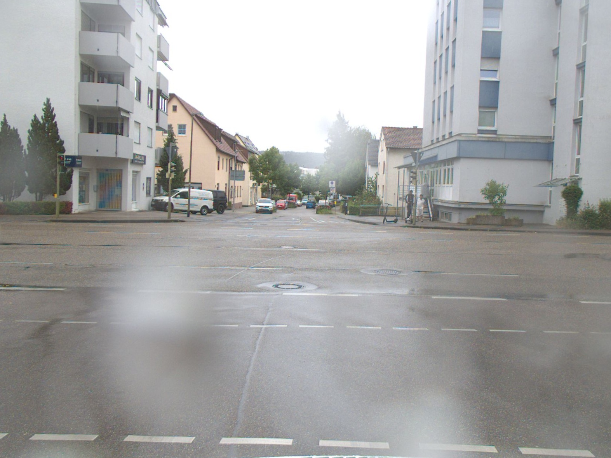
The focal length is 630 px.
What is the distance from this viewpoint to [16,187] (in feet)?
107

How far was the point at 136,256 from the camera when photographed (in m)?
18.0

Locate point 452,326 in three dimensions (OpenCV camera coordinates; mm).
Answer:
(2232, 1411, 9505)

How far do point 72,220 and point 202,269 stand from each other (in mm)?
17633

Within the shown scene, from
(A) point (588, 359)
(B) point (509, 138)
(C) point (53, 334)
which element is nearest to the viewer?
(A) point (588, 359)

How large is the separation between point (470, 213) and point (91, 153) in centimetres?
2249

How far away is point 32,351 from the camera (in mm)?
7365

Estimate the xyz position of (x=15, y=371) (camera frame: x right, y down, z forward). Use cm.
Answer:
(-300, 141, 655)

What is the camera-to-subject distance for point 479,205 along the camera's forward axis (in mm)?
37301

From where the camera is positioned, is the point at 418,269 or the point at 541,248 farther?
the point at 541,248

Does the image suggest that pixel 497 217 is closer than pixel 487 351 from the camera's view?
No

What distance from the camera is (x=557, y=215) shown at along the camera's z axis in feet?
116

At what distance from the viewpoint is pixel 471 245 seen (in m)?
22.9

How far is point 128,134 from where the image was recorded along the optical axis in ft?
130

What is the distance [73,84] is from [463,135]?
2257 centimetres

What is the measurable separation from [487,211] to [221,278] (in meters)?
26.5

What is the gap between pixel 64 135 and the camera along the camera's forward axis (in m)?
35.1

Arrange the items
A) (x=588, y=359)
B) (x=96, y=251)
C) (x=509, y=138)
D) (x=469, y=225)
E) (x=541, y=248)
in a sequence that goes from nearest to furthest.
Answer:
(x=588, y=359) → (x=96, y=251) → (x=541, y=248) → (x=469, y=225) → (x=509, y=138)

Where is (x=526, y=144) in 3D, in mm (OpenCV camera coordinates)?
(13135, -4776, 36989)

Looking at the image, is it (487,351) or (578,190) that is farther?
(578,190)

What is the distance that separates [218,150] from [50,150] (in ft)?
111

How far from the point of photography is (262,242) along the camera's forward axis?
74.0 ft

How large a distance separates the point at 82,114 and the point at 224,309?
29.4 metres
